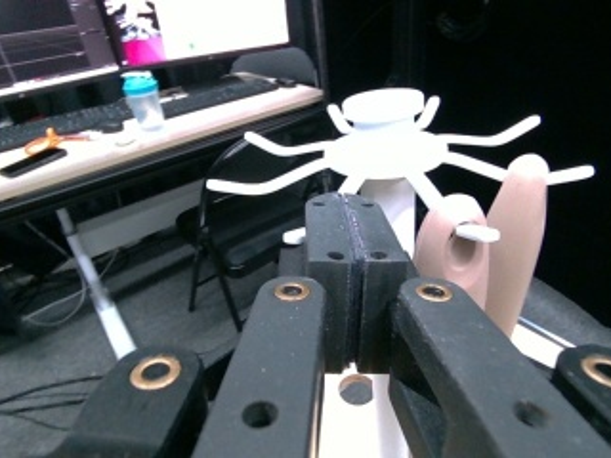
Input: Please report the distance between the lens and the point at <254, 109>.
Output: Roughly 1.28 meters.
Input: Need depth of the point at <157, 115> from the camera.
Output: Roughly 1.20 meters.
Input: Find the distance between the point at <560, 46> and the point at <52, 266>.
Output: About 2.01 meters.
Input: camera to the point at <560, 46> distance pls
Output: Its depth is about 1.02 meters.
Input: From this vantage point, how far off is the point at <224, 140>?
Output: The point at <224, 140> sits about 1.06 meters away.
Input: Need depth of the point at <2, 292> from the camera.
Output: About 1.32 meters from the camera.
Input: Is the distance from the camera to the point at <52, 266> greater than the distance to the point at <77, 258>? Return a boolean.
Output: True
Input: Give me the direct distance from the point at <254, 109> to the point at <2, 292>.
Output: About 1.00 meters, straight-line.
